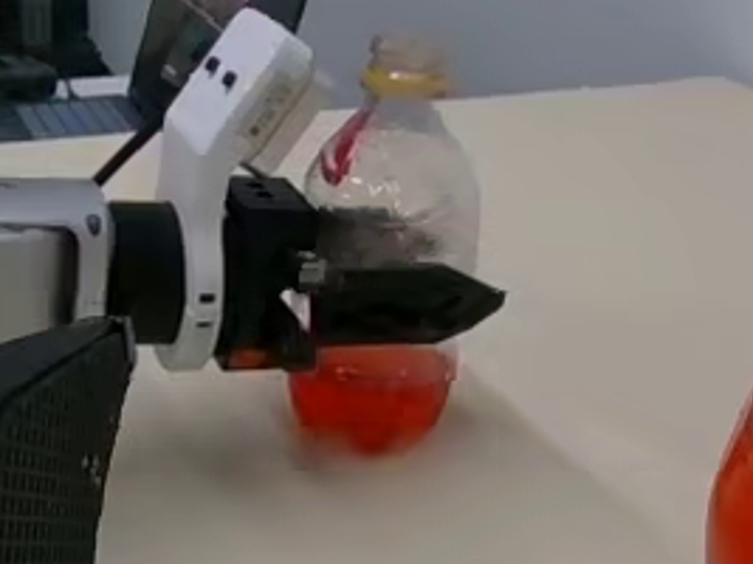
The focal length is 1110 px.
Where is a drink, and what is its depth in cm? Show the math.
Position in the image: (373, 401)
Edge pixels: (291, 400), (447, 400)
Size in pixels = 447 - 291 = 156 px
Physical size ≈ 5.6 cm
Depth = focal length · physical size / size in pixels = 1110 · 5.6 / 156 = 39.8 cm
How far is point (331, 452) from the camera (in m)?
0.40
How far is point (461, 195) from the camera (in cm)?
38.0
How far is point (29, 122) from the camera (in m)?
1.09
